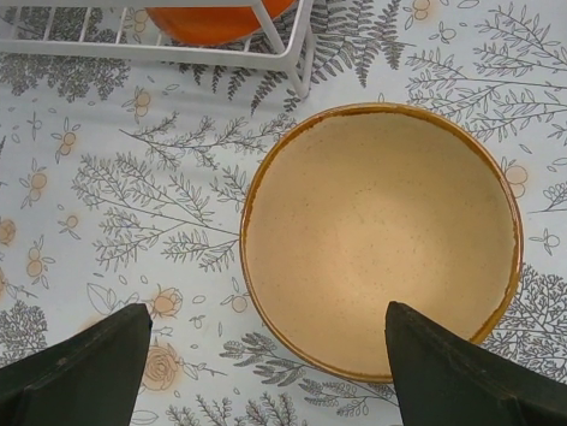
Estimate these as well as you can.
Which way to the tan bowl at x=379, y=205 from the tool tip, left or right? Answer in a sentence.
In this image, the tan bowl at x=379, y=205 sits on the gripper's right.
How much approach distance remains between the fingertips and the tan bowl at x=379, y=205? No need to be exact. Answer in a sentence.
The axial distance from the jaws to the tan bowl at x=379, y=205 is 8cm.
